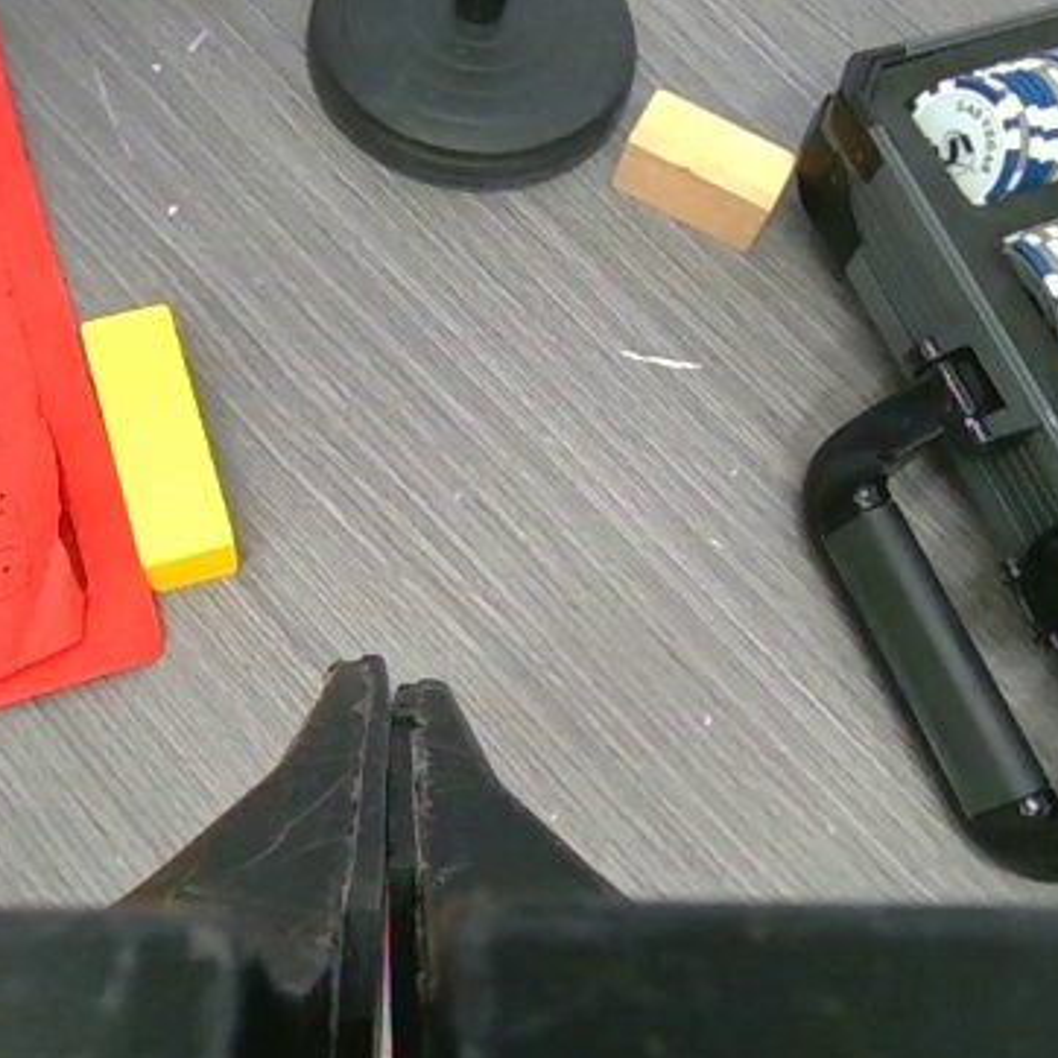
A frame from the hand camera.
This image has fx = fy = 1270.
If you stood opposite the camera facing the lens, which side is the small tan block at [705, 170] on, left or right?
left

Is it wrong to say the small tan block at [705, 170] isn't to the right of the yellow block at [130, 340]?
yes

One statement says the yellow block at [130, 340] is right of the image centre; another says it is left. Which should be rejected, the second or the first?
the first

